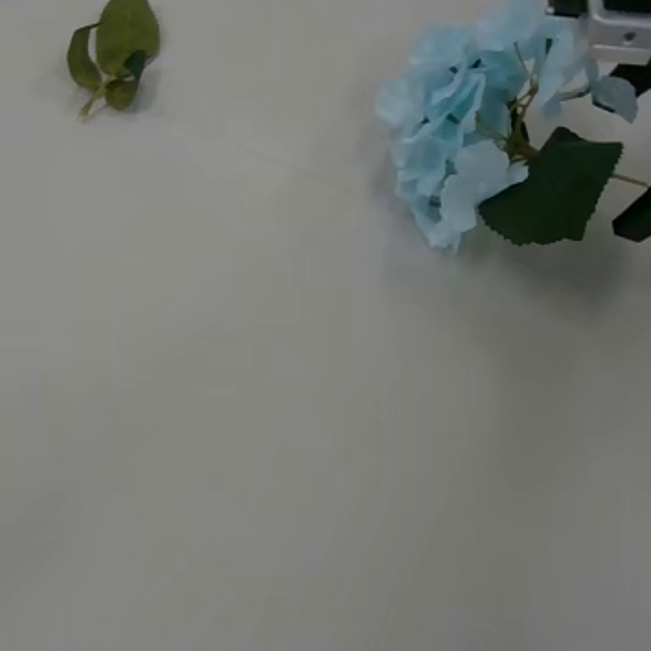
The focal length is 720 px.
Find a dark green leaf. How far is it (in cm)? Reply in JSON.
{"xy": [563, 186], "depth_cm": 40.6}
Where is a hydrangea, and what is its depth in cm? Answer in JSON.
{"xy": [451, 125], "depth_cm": 43.4}
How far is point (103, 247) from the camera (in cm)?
44.0
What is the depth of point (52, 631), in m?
0.342
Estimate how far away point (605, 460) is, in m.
0.418
